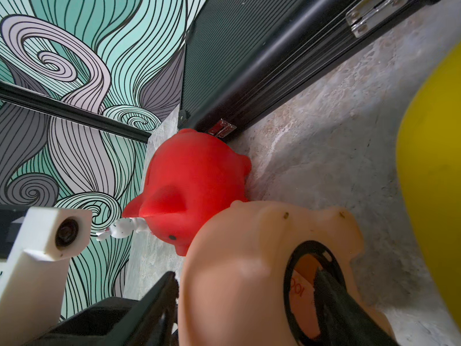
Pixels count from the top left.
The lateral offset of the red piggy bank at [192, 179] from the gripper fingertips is 4.3 cm left.
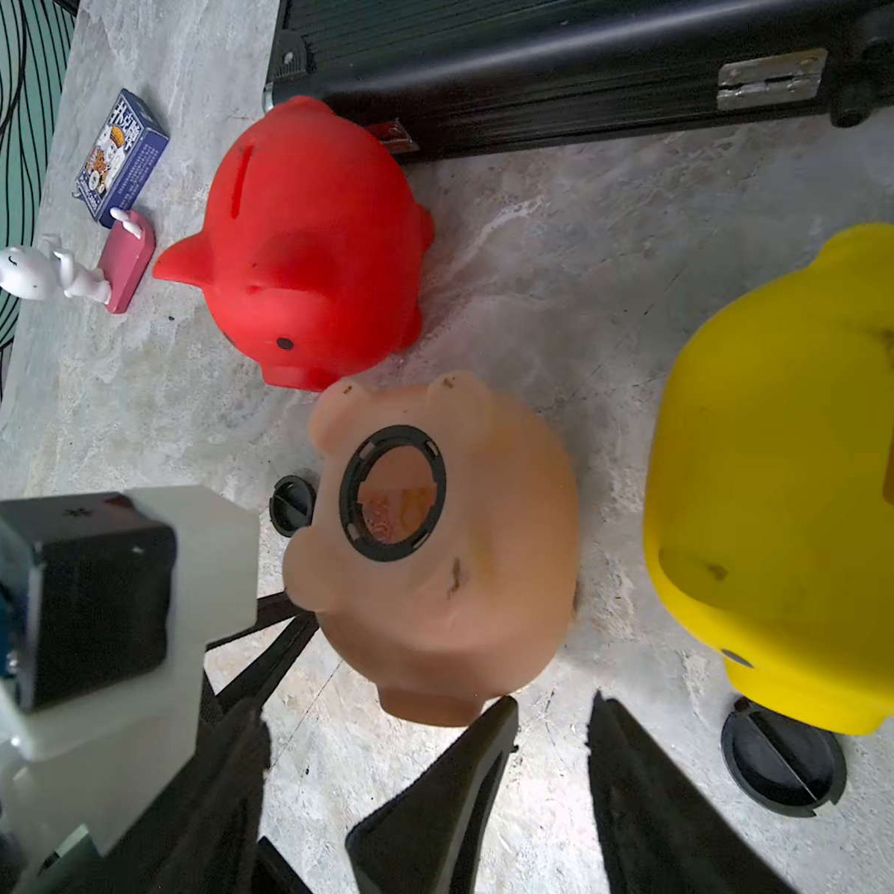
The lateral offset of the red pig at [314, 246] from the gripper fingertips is 4.2 cm left.
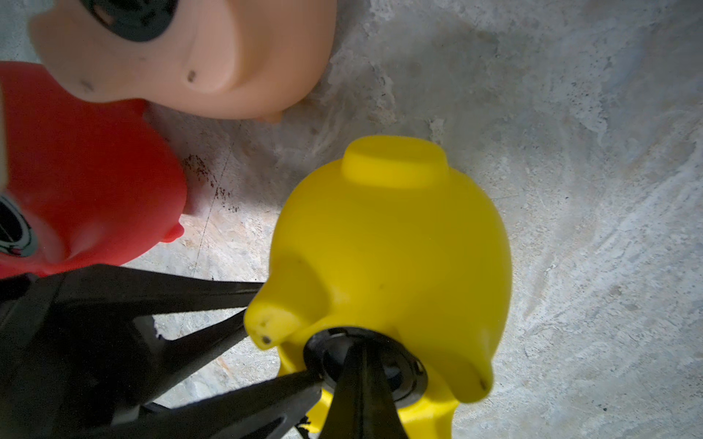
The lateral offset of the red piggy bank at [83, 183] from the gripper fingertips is 14.2 cm left.
